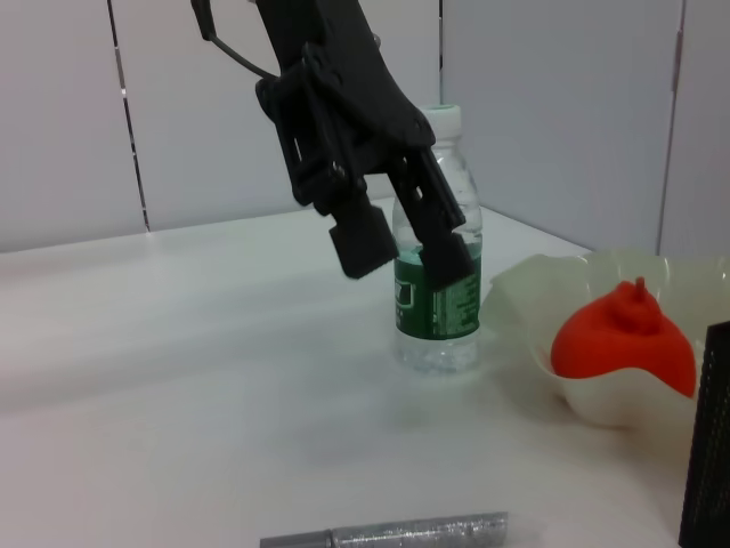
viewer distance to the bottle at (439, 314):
45.4 centimetres.
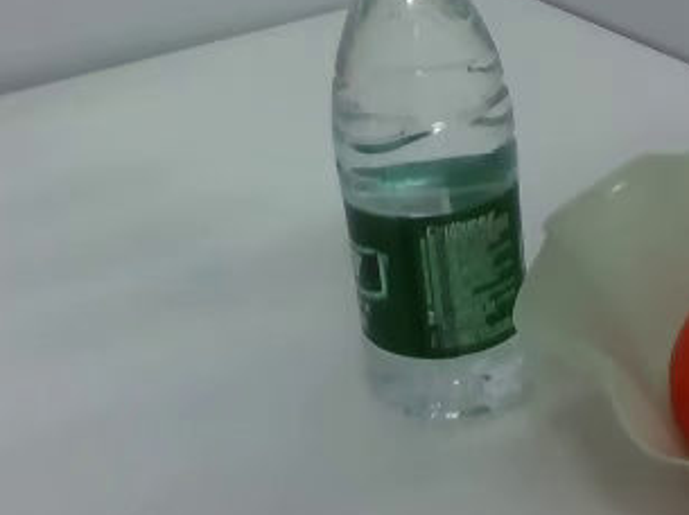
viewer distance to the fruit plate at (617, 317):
47.1 centimetres.
